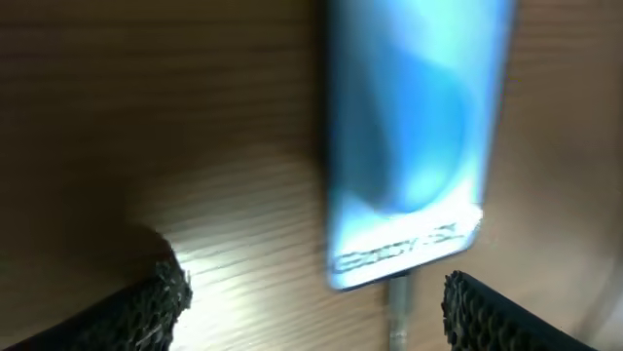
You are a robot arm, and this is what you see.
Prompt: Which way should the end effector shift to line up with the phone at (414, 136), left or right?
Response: Right.

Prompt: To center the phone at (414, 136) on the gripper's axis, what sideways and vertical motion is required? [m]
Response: Move 0.04 meters to the right and 0.04 meters up.

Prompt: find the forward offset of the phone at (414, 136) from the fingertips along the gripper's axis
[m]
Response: 0.03 meters along the approach axis.

